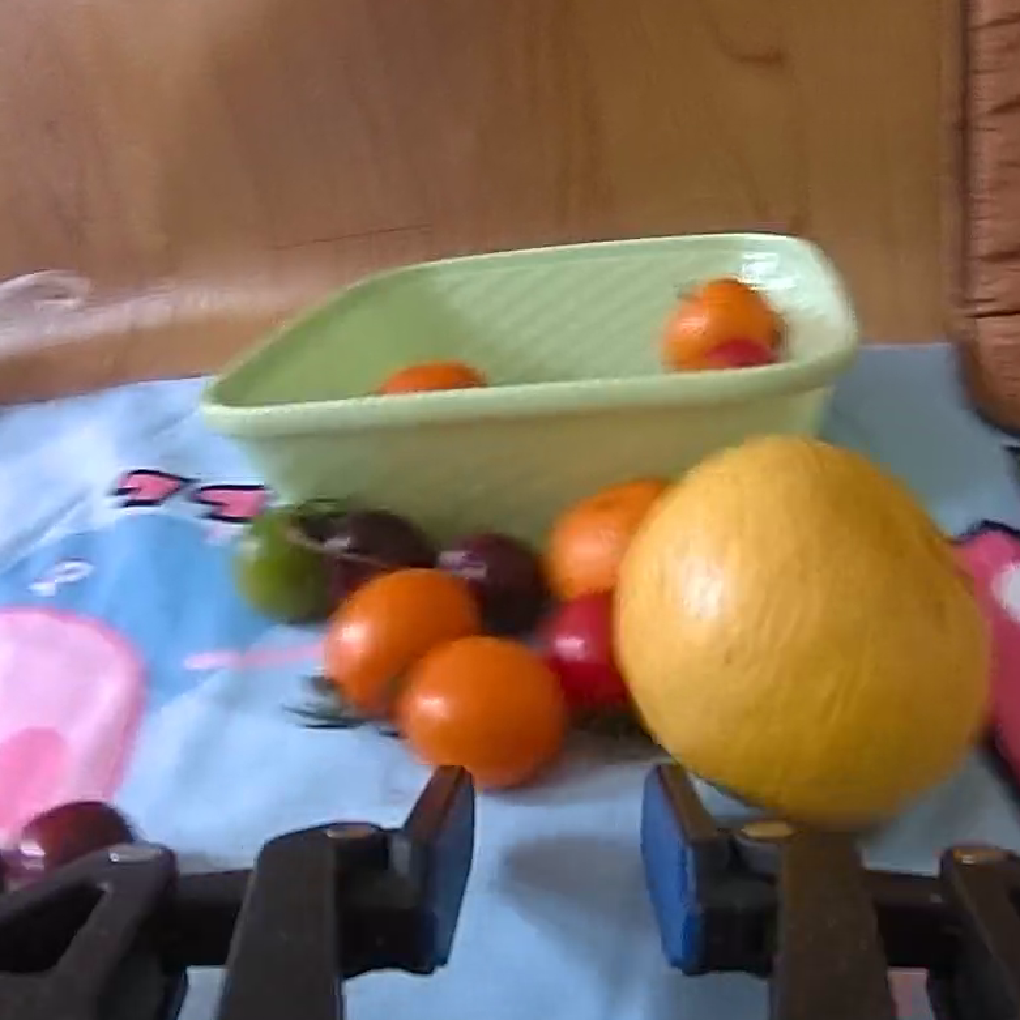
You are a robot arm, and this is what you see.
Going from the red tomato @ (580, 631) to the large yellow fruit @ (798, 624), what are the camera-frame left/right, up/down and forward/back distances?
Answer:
29 mm right; 5 mm up; 57 mm back
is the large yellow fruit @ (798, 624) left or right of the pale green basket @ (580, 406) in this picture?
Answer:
right
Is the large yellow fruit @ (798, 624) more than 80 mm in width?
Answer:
no
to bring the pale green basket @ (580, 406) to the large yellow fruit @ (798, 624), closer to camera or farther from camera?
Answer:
closer
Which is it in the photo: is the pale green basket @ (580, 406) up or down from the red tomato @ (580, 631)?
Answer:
up
